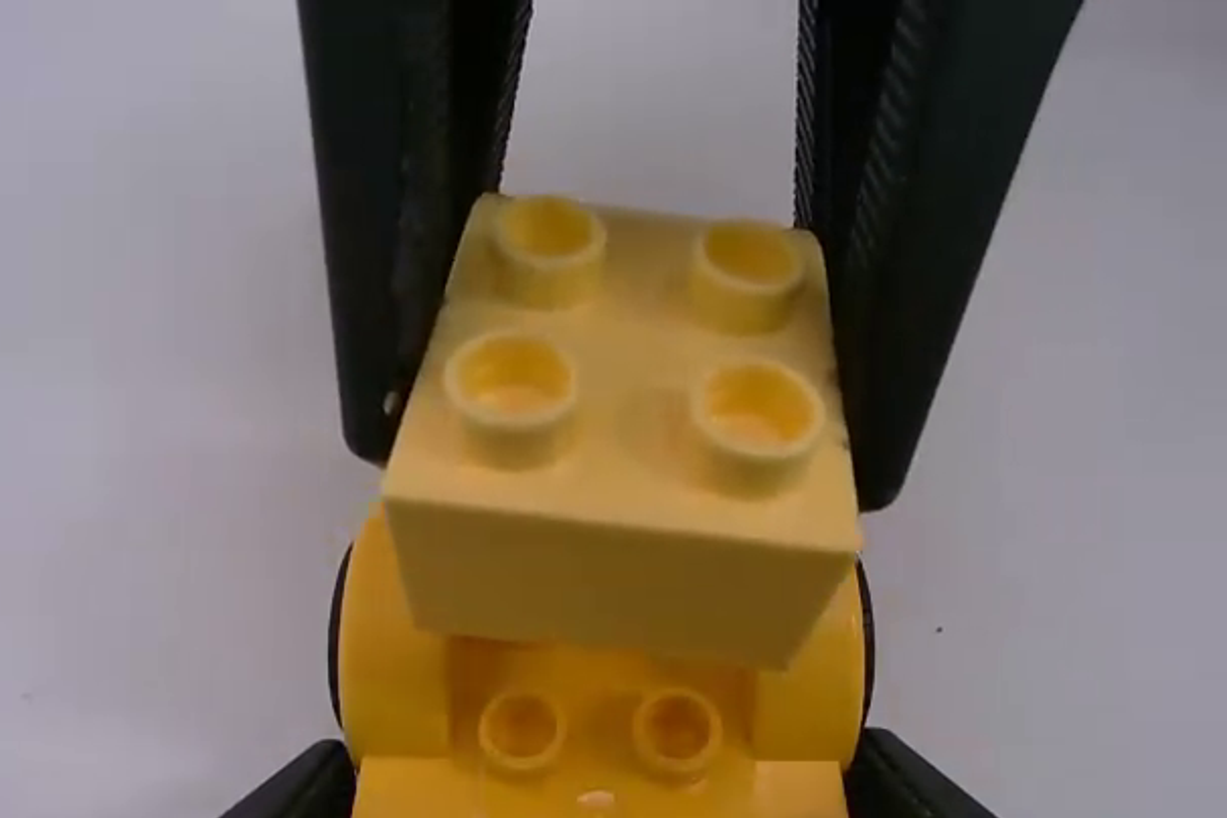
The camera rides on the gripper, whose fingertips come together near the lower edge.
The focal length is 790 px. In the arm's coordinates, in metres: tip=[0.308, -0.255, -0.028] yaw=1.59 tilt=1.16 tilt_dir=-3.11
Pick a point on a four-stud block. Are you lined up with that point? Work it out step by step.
Four-stud block: at (630, 405)
Going straight down, the gripper lands at: (600, 780)
Error right in the image ≈ 0.003 m
Error up in the image ≈ 0.007 m
Image right, in the arm's axes = (cos(yaw), sin(yaw)) = (cos(1.59), sin(1.59)) = (-0.019, 1.000)
Image up, in the arm's axes = (-sin(yaw), cos(yaw)) = (-1.000, -0.019)
Move = error right × image right + error up × image up = 0.003 × (-0.019, 1.000) + 0.007 × (-1.000, -0.019) = (-0.007, 0.003) m
New position = tip + move = (0.308, -0.255) + (-0.007, 0.003) = (0.301, -0.252) m
Length of the move = √((-0.007)² + 0.003²) = 0.008 m
Lined up (within 0.02 m)? 0.008 < 0.02, so yes
